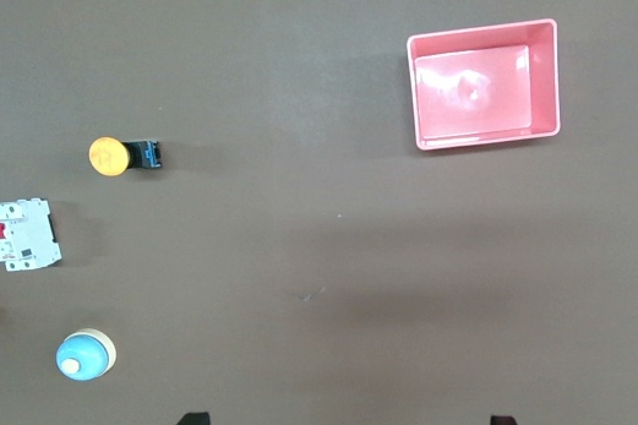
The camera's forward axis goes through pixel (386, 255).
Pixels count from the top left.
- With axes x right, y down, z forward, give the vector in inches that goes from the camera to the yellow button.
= (-11.1, -4.0, 18.8)
